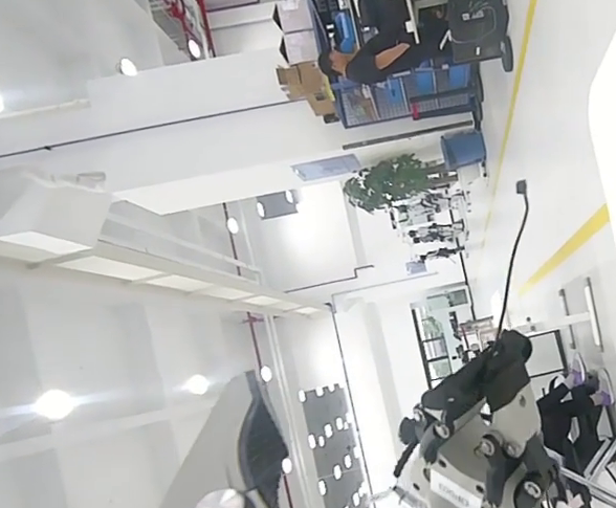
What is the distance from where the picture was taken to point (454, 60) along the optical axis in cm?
402.9

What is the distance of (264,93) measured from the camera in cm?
569.1

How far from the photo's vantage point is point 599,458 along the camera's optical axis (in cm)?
219.7

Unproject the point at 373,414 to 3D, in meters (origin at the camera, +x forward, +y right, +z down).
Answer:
(7.259, 0.982, 2.514)

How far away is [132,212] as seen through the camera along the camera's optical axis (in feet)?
21.72

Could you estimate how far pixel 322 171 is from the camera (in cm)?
590.0

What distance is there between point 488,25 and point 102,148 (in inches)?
157.60

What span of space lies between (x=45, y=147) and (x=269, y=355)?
378.9 centimetres

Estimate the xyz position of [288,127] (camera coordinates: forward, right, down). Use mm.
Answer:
(5584, -92, -1279)

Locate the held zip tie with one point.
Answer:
(510, 261)

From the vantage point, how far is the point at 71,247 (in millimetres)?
5760

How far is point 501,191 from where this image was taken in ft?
15.99

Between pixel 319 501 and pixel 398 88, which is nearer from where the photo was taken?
pixel 398 88

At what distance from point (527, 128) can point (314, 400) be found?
554.9 cm

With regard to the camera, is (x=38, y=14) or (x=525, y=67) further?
(x=38, y=14)

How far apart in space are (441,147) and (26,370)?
4.65 metres

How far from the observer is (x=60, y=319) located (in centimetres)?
604.6

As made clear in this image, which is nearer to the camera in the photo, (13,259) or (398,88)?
(398,88)
